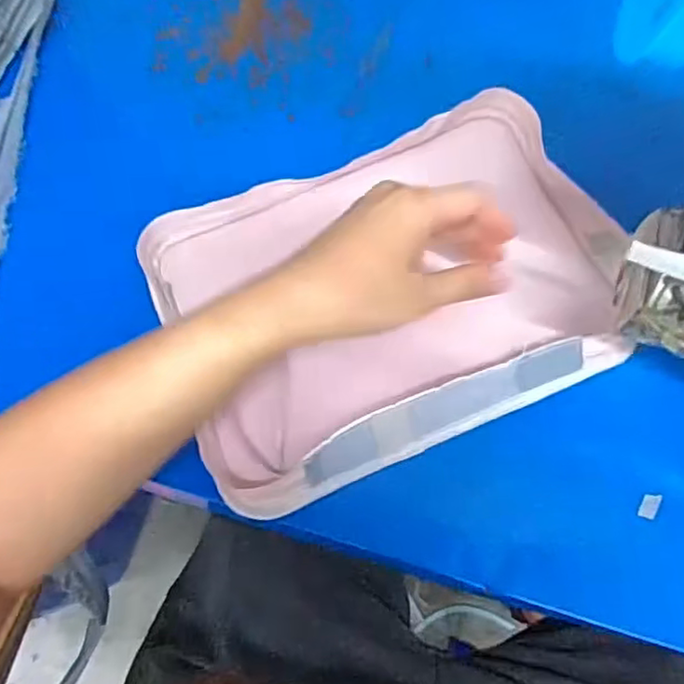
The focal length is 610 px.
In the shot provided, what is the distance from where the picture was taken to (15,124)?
529 millimetres

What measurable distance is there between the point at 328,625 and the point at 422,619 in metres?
0.638

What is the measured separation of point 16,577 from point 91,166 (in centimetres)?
34.5

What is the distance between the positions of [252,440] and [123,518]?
786 millimetres

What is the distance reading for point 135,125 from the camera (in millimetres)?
535

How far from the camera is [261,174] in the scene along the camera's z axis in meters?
0.535

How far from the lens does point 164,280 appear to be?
0.469m

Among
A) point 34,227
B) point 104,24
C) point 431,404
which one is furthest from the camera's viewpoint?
point 104,24

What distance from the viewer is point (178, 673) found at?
1.561ft

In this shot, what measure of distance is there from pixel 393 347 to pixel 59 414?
22.9 centimetres

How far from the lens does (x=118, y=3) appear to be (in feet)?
1.869

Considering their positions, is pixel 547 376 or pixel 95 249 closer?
pixel 547 376

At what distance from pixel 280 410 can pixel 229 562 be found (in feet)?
0.583

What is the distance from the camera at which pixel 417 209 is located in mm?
321

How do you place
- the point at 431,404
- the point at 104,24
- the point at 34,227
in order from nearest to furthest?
1. the point at 431,404
2. the point at 34,227
3. the point at 104,24

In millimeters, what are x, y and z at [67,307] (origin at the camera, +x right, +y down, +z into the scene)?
(-228, -29, 510)

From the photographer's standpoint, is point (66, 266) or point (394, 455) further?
point (66, 266)

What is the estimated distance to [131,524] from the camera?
3.602 ft

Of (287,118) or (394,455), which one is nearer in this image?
(394,455)

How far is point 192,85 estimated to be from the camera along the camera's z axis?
0.545m

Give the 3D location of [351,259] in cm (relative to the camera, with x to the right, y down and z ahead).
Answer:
(0.5, -4.2, 31.4)

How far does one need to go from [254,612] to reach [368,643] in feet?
0.311

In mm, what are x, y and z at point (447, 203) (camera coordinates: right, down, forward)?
(57, -75, 331)
